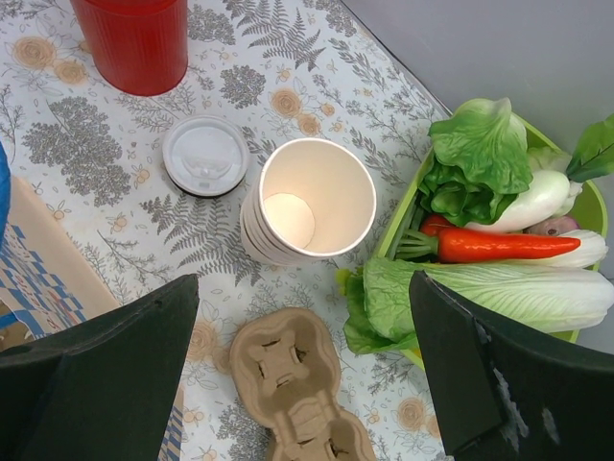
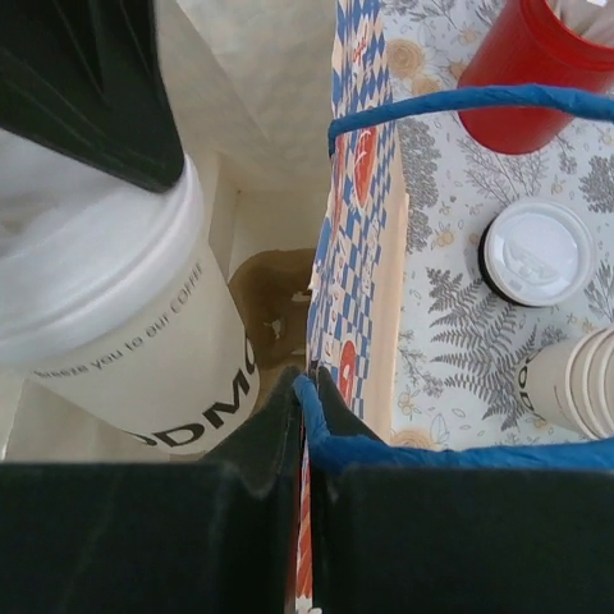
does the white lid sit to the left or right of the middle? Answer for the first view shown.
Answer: Left.
